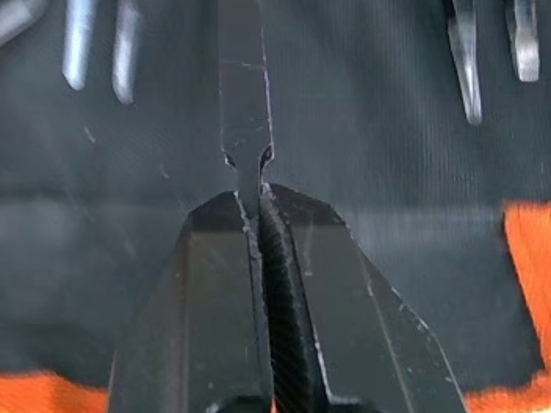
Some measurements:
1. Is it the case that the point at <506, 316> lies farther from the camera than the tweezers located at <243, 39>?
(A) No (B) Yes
B
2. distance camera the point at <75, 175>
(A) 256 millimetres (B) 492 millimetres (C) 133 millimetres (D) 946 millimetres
C
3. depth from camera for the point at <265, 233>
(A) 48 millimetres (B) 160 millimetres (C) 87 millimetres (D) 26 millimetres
C
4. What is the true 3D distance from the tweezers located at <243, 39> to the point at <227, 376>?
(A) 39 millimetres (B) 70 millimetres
B
